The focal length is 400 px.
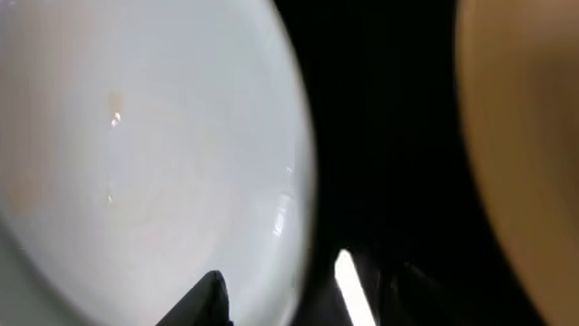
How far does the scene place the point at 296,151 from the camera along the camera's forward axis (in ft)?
0.39

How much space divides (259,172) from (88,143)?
2.99 inches

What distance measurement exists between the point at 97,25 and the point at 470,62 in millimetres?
125

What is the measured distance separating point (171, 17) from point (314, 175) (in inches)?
2.72

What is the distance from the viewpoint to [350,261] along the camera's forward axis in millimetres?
117

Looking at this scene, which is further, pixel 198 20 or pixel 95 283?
pixel 95 283

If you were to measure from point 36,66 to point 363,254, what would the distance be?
5.82 inches

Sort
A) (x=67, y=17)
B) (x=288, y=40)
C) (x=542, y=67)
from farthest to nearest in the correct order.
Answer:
(x=67, y=17) → (x=288, y=40) → (x=542, y=67)

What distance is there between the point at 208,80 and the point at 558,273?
0.11 m

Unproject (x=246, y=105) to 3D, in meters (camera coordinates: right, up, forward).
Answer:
(-0.013, 0.018, 0.122)

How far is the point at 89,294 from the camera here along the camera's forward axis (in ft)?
0.56

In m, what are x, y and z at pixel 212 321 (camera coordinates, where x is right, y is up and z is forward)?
(-0.015, -0.032, 0.081)

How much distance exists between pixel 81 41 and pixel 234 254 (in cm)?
9.7

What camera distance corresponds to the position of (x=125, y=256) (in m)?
0.16

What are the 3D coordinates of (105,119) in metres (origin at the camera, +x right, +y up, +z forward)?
(-0.069, 0.016, 0.149)

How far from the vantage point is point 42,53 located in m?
0.16

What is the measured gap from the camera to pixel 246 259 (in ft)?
0.43

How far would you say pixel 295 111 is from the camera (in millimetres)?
116

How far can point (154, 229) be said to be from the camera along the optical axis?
0.15 m

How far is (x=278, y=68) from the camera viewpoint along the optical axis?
11.6 cm

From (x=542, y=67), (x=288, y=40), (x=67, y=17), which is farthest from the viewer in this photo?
(x=67, y=17)

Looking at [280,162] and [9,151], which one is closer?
[280,162]

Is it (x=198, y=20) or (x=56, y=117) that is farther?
(x=56, y=117)
